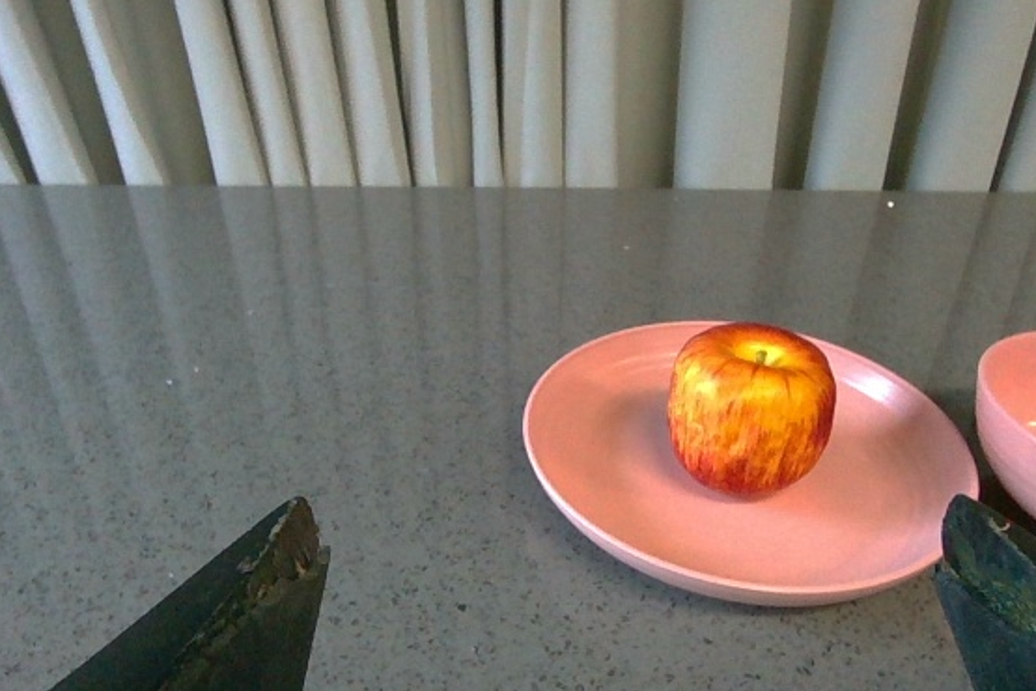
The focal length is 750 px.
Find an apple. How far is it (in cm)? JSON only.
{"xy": [751, 396], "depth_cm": 28.9}
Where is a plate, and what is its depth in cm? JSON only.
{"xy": [846, 531], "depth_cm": 30.7}
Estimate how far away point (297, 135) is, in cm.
70.3
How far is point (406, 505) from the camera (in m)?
0.327
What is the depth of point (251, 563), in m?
0.081
